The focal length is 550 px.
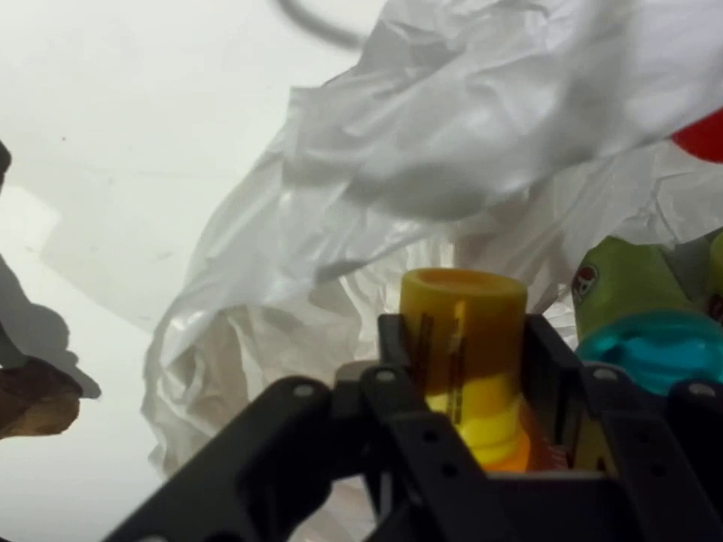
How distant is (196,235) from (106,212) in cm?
4.0

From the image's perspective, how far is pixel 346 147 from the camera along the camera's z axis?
123 mm

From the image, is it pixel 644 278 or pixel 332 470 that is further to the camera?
pixel 644 278

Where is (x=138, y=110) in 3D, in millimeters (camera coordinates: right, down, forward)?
(-84, -60, 208)

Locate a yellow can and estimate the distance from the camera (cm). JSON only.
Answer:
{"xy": [464, 308], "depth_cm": 14.8}

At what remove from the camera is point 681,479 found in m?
0.086

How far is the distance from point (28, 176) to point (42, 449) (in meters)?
0.265

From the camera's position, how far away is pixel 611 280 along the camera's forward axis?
195 mm

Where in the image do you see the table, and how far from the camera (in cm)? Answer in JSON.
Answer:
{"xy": [105, 151], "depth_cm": 22.2}

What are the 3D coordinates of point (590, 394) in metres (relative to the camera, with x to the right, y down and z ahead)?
(0.049, 0.026, 0.118)

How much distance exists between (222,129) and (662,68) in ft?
0.496

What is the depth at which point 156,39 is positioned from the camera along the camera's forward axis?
189 mm

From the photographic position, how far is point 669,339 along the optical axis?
0.167m

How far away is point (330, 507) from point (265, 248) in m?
0.181

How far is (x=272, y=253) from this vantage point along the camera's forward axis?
128mm

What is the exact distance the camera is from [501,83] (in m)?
0.117

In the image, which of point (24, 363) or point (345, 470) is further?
point (24, 363)

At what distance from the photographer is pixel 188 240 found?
24.9 centimetres

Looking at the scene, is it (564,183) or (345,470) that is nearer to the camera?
(345,470)
